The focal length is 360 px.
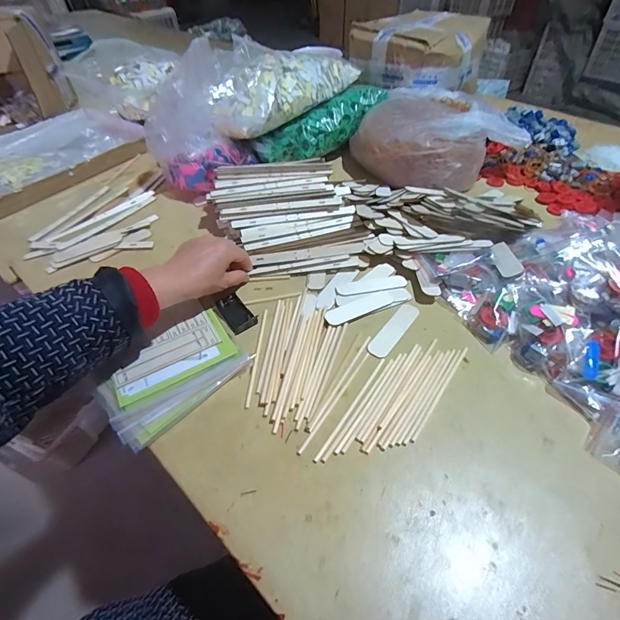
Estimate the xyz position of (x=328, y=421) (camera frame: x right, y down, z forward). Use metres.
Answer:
(0.021, 0.122, 0.394)

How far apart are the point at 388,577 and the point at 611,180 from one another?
77.9cm

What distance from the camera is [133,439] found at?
37.6 cm

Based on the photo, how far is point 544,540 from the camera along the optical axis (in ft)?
1.030

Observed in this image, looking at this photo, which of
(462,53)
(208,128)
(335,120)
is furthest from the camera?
(462,53)

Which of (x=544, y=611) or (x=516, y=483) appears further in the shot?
(x=516, y=483)

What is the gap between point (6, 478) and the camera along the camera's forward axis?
3.425 ft

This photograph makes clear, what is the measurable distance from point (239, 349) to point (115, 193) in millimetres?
496

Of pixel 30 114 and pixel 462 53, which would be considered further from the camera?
pixel 30 114

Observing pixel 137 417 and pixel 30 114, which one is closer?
pixel 137 417

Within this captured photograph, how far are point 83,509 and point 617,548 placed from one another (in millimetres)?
1129

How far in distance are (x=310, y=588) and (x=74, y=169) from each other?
33.84 inches

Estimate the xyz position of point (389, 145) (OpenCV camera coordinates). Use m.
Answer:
(0.143, -0.298, 0.663)

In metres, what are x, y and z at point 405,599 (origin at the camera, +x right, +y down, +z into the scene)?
(0.077, 0.236, 0.290)

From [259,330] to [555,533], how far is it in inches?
14.61

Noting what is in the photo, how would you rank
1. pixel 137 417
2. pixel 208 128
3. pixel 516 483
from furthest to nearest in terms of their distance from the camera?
pixel 208 128
pixel 137 417
pixel 516 483

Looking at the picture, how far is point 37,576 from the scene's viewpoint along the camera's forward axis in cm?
84.8

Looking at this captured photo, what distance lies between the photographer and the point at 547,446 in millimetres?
372

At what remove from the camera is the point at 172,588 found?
0.461 m

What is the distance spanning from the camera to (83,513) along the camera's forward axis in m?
0.949

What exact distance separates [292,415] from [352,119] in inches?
24.67

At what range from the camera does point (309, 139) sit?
73.6cm

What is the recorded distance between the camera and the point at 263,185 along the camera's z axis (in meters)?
0.619
